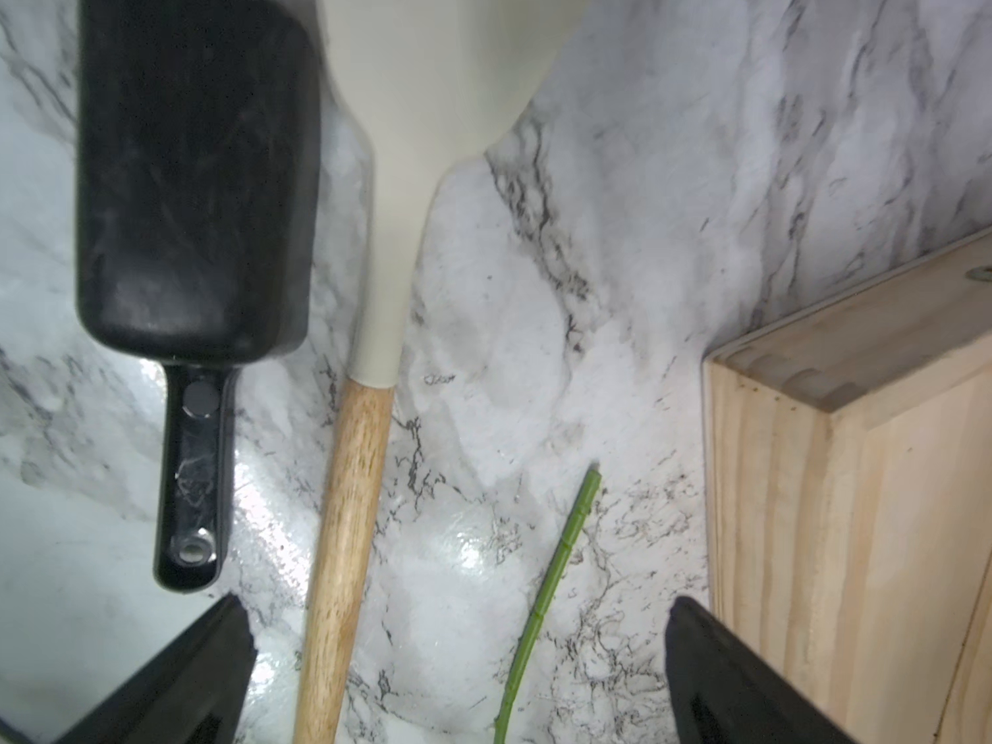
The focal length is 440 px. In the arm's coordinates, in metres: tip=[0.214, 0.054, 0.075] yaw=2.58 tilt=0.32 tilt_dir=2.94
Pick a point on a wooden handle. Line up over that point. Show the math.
Wooden handle: pixel (362, 429)
Where the gripper would land: (392, 457)
Error right in the picture ≈ -0.011 m
Error up in the picture ≈ 0.020 m
Picture right, in the arm's axes = (cos(yaw), sin(yaw)) = (cos(2.58), sin(2.58)) = (-0.846, 0.533)
Picture up, in the arm's axes = (-sin(yaw), cos(yaw)) = (-0.533, -0.846)
Move = error right × picture right + error up × picture up = -0.011 × (-0.846, 0.533) + 0.020 × (-0.533, -0.846) = (-0.001, -0.023) m
Target = tip + move = (0.214, 0.054) + (-0.001, -0.023) = (0.213, 0.031) m
Distance to move = √((-0.001)² + (-0.023)²) = 0.023 m
Already lined up (within 0.02 m)? 0.023 ≥ 0.02, so no
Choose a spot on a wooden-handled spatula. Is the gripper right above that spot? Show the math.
Wooden-handled spatula: pixel (445, 39)
Where the gripper would land: (392, 457)
Error right in the picture ≈ 0.015 m
Error up in the picture ≈ 0.112 m
Picture right, in the arm's axes = (cos(yaw), sin(yaw)) = (cos(2.58), sin(2.58)) = (-0.846, 0.533)
Picture up, in the arm's axes = (-sin(yaw), cos(yaw)) = (-0.533, -0.846)
Move = error right × picture right + error up × picture up = 0.015 × (-0.846, 0.533) + 0.112 × (-0.533, -0.846) = (-0.072, -0.087) m
Target = tip + move = (0.214, 0.054) + (-0.072, -0.087) = (0.142, -0.033) m
Distance to move = √((-0.072)² + (-0.087)²) = 0.113 m
Lined up (within 0.02 m)? 0.113 ≥ 0.02, so no
